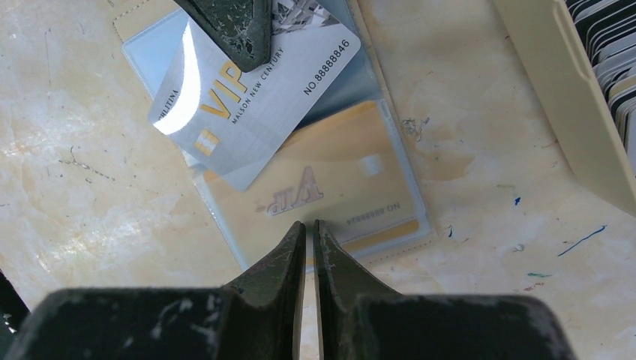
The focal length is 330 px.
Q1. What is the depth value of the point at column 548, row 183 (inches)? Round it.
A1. 6

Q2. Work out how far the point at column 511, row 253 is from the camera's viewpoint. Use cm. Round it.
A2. 16

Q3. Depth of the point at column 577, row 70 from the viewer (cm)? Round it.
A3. 10

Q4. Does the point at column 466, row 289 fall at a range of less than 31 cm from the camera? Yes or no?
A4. Yes.

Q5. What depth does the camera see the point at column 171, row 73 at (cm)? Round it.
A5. 13

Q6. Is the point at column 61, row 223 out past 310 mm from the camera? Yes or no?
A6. No.

